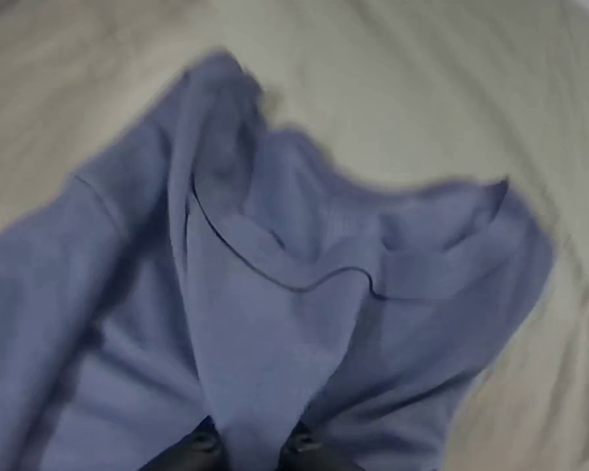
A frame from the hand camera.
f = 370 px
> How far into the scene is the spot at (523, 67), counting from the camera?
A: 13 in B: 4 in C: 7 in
A: 13 in
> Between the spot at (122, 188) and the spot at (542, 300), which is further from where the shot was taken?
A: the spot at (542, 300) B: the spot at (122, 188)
A: the spot at (542, 300)
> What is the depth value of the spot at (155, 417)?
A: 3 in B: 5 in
B: 5 in
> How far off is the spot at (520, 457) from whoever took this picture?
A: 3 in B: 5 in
B: 5 in
